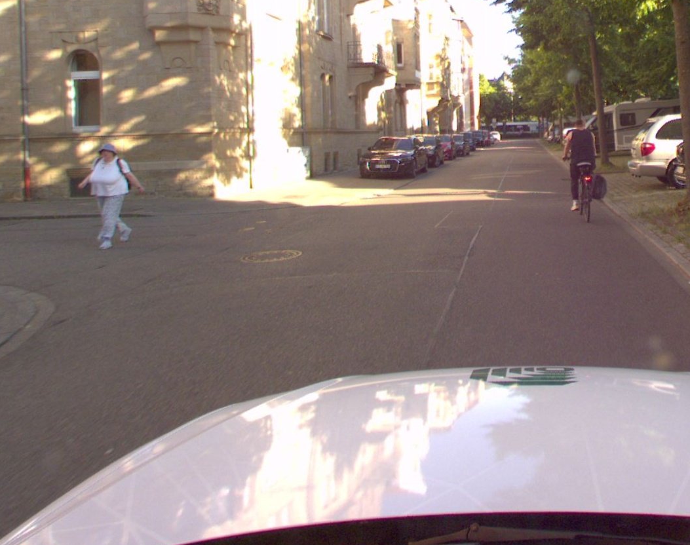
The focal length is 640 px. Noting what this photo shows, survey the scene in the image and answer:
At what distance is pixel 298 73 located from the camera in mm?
22569

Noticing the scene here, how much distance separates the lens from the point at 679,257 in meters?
6.61

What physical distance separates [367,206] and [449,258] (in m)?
6.68

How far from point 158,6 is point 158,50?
113cm

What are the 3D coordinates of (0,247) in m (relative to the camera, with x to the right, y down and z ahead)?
(-5.29, -0.56, 12.19)

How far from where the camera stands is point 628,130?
28124mm

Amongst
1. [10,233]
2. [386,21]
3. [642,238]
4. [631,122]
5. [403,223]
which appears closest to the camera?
[642,238]

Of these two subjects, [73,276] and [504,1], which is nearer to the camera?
[73,276]

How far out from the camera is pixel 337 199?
53.2 feet

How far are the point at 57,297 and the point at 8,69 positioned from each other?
41.2 ft

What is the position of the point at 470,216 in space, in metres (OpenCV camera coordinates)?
(2.21, -0.91, 11.14)

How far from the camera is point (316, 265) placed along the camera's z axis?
764 cm

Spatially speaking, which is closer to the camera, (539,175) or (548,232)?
(548,232)

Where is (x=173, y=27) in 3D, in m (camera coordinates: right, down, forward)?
(-4.19, -6.01, 16.57)

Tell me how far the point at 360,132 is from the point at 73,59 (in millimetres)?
13381

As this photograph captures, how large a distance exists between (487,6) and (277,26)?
7.55m

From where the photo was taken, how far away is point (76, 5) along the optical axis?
17381mm

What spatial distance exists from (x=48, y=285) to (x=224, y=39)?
10161 mm

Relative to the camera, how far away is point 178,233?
12195mm

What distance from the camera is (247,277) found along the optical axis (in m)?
7.63

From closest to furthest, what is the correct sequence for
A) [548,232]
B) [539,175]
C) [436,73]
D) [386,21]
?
[548,232], [539,175], [386,21], [436,73]

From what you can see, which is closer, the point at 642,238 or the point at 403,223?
the point at 642,238

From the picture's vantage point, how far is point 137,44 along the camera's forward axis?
1712cm
